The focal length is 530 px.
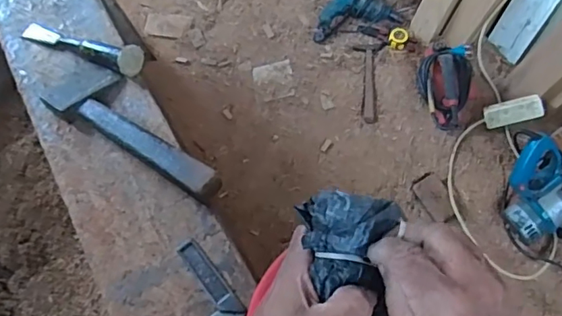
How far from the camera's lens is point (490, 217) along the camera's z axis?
1.30 metres

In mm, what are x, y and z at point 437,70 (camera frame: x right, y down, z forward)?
(448, -251, 1443)

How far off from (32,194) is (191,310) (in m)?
0.84

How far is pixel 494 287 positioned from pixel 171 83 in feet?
4.75

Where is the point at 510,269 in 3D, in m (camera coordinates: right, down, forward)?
(0.574, 0.280, 1.269)

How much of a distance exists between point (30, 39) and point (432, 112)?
0.97 m

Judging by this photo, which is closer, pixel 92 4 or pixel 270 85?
pixel 92 4

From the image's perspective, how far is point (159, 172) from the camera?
80.3 centimetres

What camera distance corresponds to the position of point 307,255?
1.236 ft

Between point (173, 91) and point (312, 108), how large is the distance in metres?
0.42

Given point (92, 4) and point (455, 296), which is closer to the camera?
point (455, 296)

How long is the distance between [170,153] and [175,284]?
183 millimetres

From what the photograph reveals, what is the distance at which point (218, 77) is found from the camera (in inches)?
66.59

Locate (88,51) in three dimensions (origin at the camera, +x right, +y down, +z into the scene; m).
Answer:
(-0.314, -0.179, 0.913)

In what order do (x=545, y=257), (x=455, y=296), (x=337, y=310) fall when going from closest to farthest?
1. (x=455, y=296)
2. (x=337, y=310)
3. (x=545, y=257)

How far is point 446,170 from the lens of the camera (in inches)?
54.87

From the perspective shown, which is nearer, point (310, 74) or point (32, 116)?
point (32, 116)

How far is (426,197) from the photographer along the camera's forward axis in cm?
136.7

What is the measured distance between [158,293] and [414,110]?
97.8 cm

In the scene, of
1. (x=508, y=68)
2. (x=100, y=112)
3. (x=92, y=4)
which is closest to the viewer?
(x=100, y=112)

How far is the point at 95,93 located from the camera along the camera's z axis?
2.871ft

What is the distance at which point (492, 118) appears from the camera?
4.683 feet

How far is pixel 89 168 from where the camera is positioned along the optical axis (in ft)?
2.73
